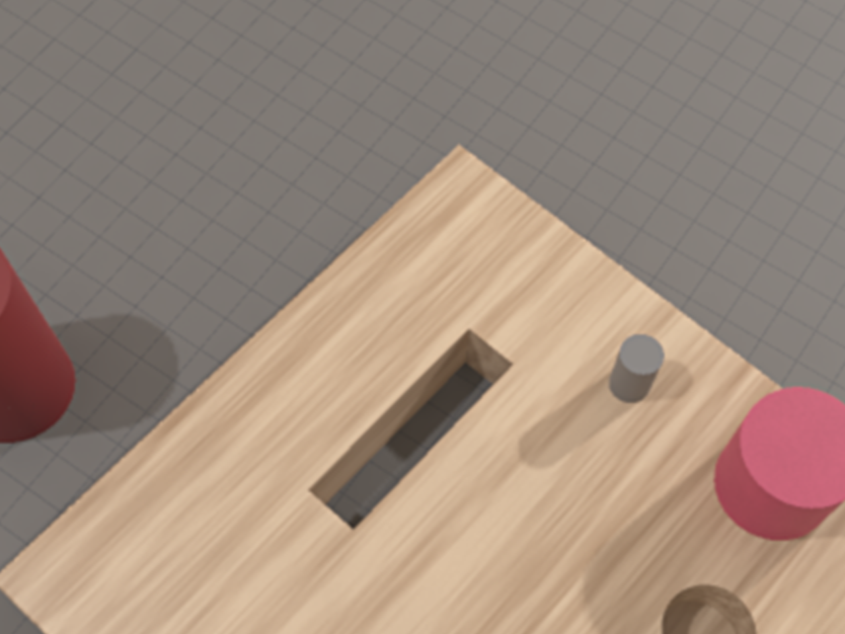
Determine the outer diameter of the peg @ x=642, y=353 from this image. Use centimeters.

approx. 1.0 centimetres

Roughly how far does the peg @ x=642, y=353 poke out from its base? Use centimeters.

approx. 1.7 centimetres

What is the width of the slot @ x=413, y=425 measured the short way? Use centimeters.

approx. 1.5 centimetres

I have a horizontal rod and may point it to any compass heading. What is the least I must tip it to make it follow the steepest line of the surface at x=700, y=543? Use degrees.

approx. 0°

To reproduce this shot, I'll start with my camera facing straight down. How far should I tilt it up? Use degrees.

approx. 27°

